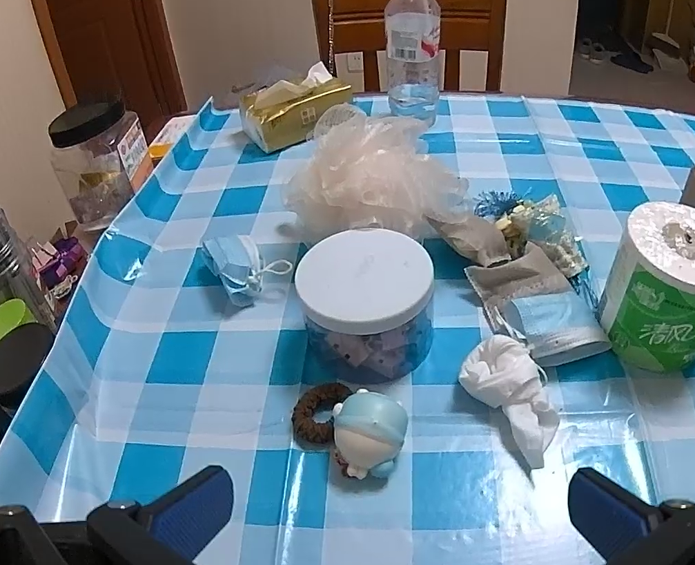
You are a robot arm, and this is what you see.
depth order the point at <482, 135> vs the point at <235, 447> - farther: point at <482, 135>
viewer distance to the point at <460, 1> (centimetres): 93
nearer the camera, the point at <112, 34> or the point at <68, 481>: point at <68, 481>
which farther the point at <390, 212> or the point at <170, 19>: point at <170, 19>
